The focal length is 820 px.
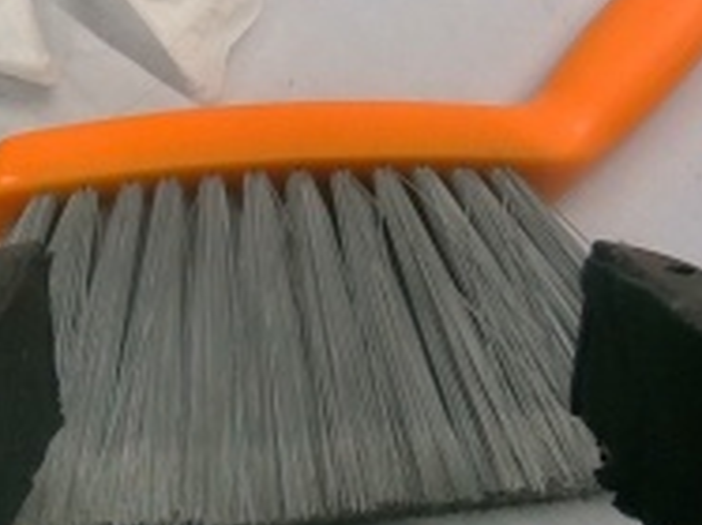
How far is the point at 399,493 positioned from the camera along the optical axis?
0.13 metres

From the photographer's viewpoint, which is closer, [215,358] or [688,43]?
[215,358]

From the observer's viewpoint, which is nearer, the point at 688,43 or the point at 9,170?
the point at 9,170

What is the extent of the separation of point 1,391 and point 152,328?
0.148ft

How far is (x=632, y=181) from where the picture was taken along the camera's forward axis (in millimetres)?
187

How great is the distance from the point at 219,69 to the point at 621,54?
88 mm

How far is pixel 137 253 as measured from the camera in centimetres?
13.4

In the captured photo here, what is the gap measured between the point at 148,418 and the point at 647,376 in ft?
0.20

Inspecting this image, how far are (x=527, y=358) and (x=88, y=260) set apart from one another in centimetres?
7.1

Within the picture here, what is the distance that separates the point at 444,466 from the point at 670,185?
3.70 inches

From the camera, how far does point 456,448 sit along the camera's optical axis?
0.428 ft

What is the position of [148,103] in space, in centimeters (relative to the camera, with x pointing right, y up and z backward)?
(-4.5, 3.6, -17.7)

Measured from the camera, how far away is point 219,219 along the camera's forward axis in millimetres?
147

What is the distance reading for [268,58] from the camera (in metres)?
0.19

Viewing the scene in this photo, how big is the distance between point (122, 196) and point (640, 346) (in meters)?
0.10

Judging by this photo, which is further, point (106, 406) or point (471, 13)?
point (471, 13)

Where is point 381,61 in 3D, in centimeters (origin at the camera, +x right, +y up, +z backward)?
(0.6, 4.7, -19.5)

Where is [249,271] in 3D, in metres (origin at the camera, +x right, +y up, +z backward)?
(-0.018, -0.002, -0.141)

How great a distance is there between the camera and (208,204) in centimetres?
14.8

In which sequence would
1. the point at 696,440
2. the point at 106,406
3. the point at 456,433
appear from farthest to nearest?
1. the point at 456,433
2. the point at 106,406
3. the point at 696,440

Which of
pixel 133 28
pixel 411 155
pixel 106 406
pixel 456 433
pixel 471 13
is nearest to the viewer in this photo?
pixel 106 406

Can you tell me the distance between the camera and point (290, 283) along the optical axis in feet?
0.47

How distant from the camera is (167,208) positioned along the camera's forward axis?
0.15 m
